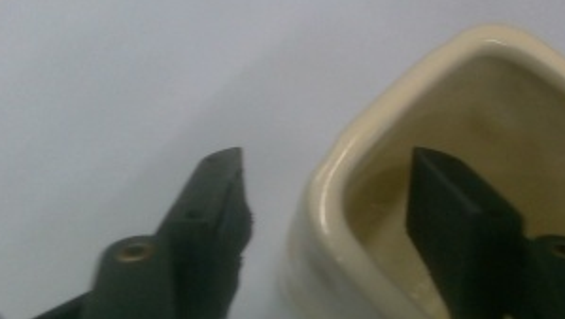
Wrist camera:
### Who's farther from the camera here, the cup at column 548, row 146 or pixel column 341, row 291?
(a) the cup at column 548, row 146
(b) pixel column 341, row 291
a

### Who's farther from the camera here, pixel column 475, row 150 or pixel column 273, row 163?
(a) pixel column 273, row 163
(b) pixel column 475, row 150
a

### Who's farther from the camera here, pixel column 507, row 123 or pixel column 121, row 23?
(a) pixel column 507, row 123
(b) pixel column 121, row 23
b

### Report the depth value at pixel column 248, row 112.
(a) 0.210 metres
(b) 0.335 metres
a

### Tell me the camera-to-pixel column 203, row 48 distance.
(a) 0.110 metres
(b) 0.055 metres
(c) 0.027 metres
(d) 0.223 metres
d

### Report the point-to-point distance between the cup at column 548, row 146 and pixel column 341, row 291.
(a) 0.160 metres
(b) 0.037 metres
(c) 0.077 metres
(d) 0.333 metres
c

